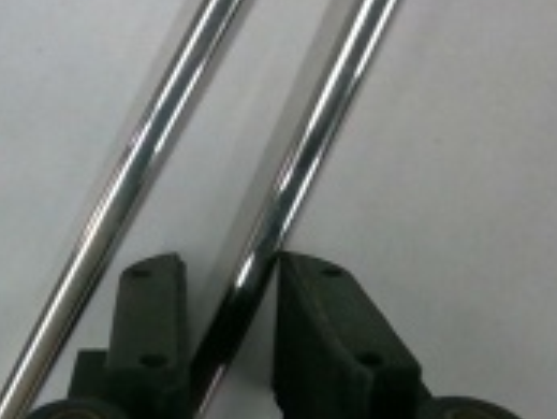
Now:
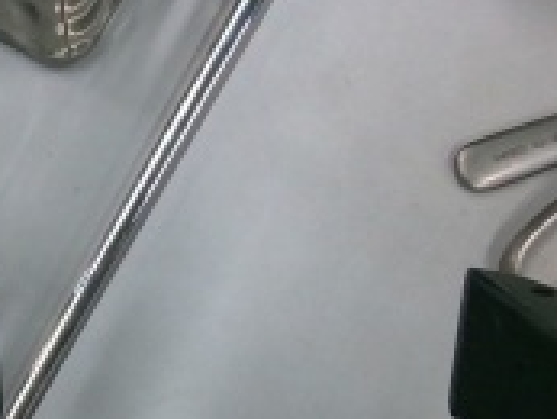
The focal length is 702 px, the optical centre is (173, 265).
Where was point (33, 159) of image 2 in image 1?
out of view
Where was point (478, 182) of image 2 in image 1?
out of view
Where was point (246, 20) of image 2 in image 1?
out of view
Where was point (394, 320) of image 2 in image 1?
[486, 49]
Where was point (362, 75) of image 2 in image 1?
out of view
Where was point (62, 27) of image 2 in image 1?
out of view
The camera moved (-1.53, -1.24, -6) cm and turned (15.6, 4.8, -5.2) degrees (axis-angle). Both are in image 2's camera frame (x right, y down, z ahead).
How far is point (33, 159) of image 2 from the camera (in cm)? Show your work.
Same point in image 1: out of view, so can't triangulate
Depth by eye ≈ 17.0 cm
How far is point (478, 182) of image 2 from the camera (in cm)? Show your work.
Same point in image 1: out of view, so can't triangulate
Depth by eye ≈ 17.6 cm
